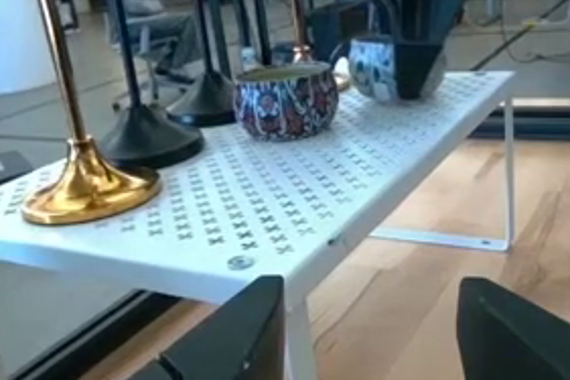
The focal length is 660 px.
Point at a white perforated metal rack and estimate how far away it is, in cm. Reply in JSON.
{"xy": [264, 210], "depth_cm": 28.6}
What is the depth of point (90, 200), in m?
0.32
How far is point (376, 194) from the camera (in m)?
0.29
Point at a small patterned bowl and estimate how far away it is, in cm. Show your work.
Position in the image: (289, 94)
Edges: (236, 108), (337, 97)
Size in pixels = sqrt((337 - 236)**2 + (108 - 97)**2) = 102 px
Actual size ~ 6.2 cm
Depth = focal length * actual size / size in pixels = 660 * 6.2 / 102 = 40.1 cm
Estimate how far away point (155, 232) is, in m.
0.28
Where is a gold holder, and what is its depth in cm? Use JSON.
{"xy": [98, 192], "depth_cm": 32.3}
